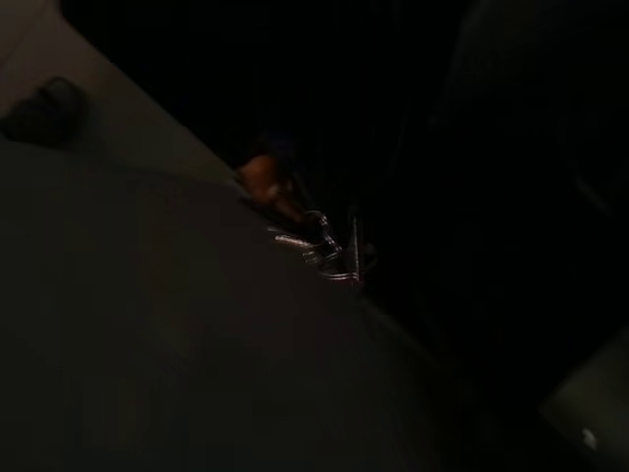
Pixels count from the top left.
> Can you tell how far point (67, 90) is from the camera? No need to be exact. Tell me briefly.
79 centimeters or so.
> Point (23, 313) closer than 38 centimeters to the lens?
Yes
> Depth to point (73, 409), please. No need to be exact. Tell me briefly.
About 14 centimeters from the camera.
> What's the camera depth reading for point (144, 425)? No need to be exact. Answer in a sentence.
Point (144, 425) sits about 14 centimeters away.
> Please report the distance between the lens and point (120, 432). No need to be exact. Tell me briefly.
Maybe 14 centimeters.
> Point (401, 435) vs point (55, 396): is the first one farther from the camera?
Yes
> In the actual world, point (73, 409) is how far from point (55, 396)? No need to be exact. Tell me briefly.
approx 1 centimeter
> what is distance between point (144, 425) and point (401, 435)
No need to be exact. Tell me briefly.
Approximately 15 centimeters.
